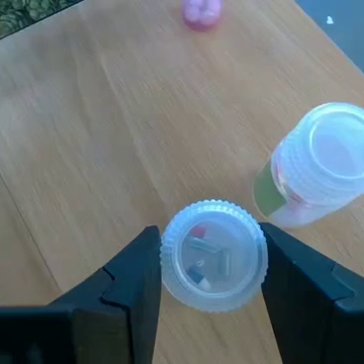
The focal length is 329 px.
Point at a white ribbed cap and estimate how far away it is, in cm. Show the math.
Position in the image: (176, 257)
Endpoints: (209, 201), (218, 311)
Apparent span = √((218 - 209)² + (311 - 201)²) = 110 px
Physical span ≈ 3.2 cm
Depth = focal length · physical span / apparent span = 329 · 3.2 / 110 = 9.6 cm
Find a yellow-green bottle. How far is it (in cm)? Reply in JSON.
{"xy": [325, 167], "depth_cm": 10.4}
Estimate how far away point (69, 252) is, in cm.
14.7
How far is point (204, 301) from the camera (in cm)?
9.4
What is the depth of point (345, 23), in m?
1.139
